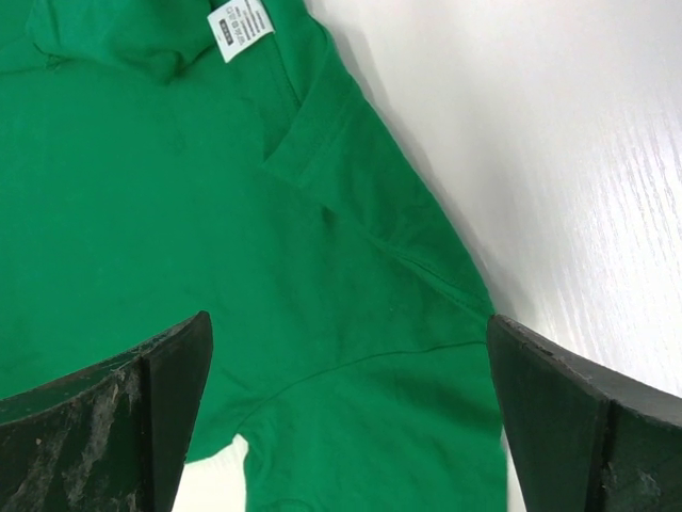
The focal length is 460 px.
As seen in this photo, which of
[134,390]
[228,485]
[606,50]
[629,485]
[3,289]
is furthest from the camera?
[3,289]

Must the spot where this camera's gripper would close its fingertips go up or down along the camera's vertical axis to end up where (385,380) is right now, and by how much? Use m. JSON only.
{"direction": "down", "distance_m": 0.047}

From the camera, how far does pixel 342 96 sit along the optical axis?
23.9cm

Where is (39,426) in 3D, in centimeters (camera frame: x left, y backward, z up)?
(4.4, -6.9, -2.5)

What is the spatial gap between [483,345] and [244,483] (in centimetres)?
19.1

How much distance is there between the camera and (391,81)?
235 mm

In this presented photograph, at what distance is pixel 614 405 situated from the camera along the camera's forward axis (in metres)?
0.076

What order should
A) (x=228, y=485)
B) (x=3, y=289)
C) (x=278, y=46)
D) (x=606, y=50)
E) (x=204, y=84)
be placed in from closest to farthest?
1. (x=606, y=50)
2. (x=278, y=46)
3. (x=204, y=84)
4. (x=228, y=485)
5. (x=3, y=289)

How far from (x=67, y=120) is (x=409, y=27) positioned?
10.07 inches

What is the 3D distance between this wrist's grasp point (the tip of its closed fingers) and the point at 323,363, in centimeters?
12.8

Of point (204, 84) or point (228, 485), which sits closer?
point (204, 84)

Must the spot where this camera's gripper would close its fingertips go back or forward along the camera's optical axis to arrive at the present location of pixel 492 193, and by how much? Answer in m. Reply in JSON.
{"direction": "forward", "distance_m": 0.071}

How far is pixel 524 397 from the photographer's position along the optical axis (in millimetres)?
113

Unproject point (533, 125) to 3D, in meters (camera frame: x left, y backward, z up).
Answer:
(-0.089, -0.209, 0.060)

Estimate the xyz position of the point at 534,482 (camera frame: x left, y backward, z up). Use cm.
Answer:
(-4.6, -10.7, -5.4)

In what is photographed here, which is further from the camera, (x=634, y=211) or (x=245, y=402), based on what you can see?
(x=245, y=402)

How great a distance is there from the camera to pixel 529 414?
11.0 cm

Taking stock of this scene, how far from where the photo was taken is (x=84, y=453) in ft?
0.260

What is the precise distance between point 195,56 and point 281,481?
0.267m

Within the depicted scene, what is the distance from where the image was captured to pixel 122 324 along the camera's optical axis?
0.338m

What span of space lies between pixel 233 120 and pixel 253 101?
0.66 inches

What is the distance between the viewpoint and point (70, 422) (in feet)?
0.248

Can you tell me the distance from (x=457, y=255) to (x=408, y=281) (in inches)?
1.21

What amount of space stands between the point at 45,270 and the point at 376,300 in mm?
277

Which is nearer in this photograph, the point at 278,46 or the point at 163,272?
the point at 278,46

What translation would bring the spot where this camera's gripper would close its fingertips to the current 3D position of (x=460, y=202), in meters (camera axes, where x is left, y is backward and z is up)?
(-0.057, -0.078, 0.048)

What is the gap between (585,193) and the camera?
7.99 inches
